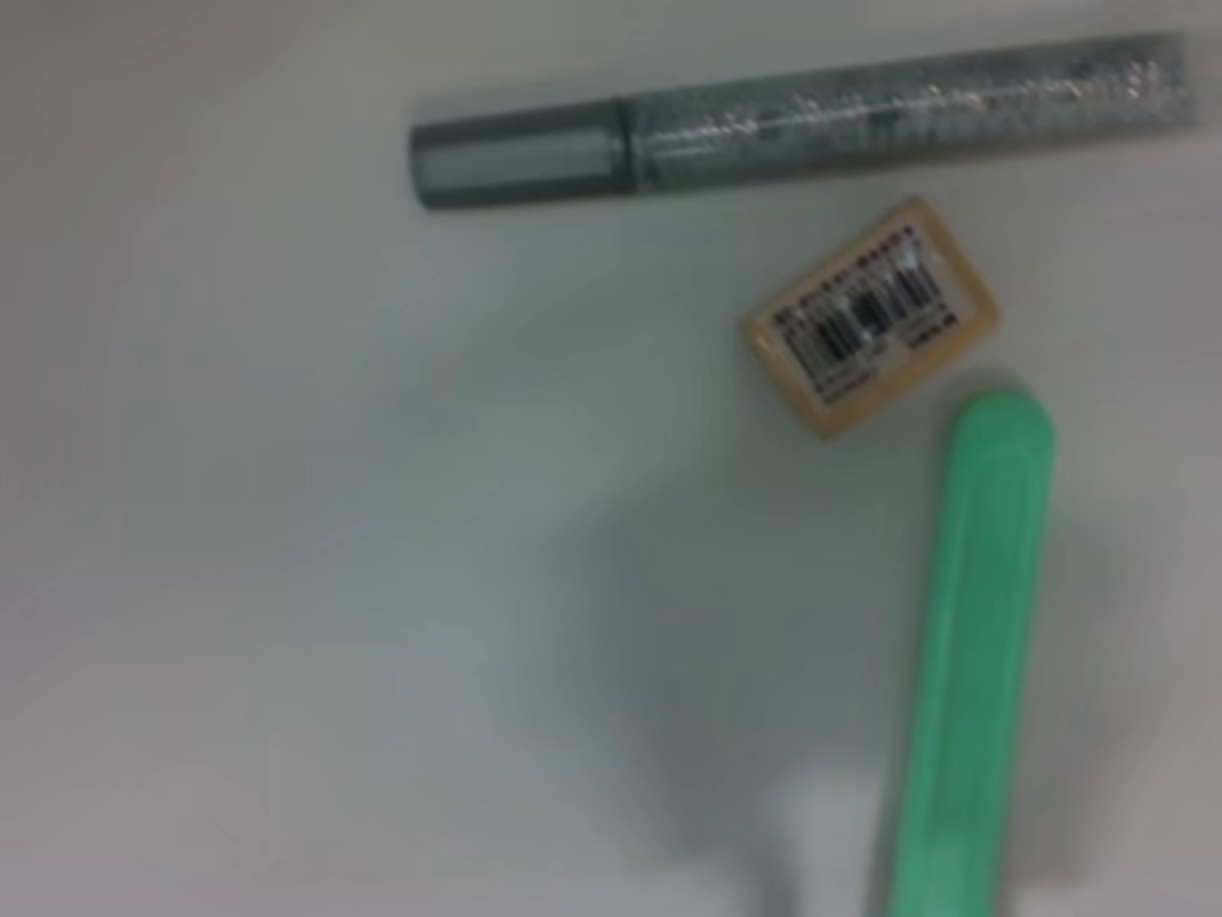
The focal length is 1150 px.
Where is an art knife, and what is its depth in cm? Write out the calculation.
Position in the image: (978, 650)
Opposite edges: (925, 650), (1023, 664)
Size in the image = sqrt((1023 - 925)^2 + (664 - 650)^2) = 99 px
True size ≈ 1.5 cm
Distance from the camera = focal length * true size / size in the image = 1150 * 1.5 / 99 = 17.4 cm
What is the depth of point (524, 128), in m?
0.168
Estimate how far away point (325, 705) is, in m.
0.190
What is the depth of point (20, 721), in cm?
19.4
